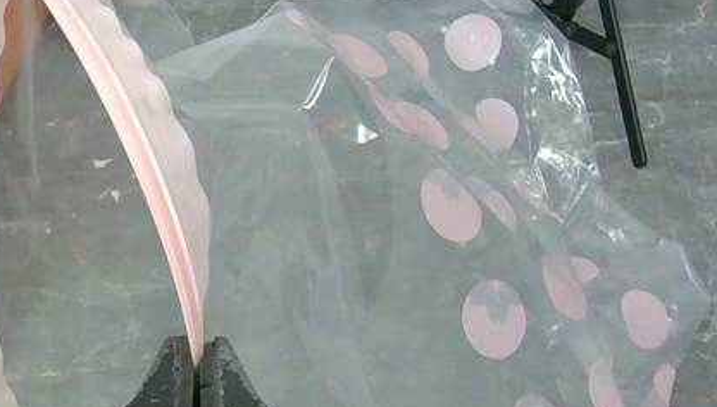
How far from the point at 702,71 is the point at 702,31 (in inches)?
1.28

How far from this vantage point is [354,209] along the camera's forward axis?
14.89 inches

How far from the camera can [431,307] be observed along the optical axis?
364mm

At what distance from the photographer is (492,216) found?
15.49 inches

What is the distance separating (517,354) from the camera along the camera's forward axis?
14.22 inches

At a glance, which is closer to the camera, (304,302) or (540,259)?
(304,302)

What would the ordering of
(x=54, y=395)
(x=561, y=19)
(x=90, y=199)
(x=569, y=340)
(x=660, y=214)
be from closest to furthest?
(x=54, y=395), (x=569, y=340), (x=90, y=199), (x=660, y=214), (x=561, y=19)

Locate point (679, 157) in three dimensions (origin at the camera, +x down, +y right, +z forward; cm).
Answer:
(-2.3, 17.0, 45.0)

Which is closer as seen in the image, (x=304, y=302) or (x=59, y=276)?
(x=304, y=302)

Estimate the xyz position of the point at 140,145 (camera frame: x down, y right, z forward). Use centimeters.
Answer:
(-1.1, -4.1, 13.5)

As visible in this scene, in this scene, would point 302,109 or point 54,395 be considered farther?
point 302,109

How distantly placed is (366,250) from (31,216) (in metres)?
0.186

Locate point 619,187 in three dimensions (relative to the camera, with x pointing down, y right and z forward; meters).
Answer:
(-0.007, 0.135, 0.435)

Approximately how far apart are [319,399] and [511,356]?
0.093 meters

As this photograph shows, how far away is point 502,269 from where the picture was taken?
0.381 m

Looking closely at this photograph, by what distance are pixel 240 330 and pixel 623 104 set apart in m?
0.247

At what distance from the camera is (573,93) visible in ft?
1.497

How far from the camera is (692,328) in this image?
39.1 cm

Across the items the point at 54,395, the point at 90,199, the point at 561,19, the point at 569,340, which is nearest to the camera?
the point at 54,395

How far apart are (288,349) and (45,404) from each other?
123 millimetres

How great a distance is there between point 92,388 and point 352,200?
15.9 cm

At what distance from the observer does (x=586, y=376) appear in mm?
363

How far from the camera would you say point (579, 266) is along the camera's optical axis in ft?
1.291
